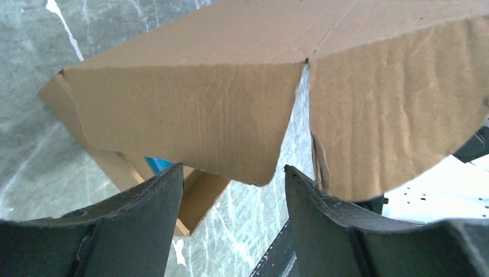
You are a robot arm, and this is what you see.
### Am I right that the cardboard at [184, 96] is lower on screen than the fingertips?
No.

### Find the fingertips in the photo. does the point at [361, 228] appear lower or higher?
Lower.

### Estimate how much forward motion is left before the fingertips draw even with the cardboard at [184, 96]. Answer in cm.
2.2 cm.

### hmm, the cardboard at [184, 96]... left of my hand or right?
Left.

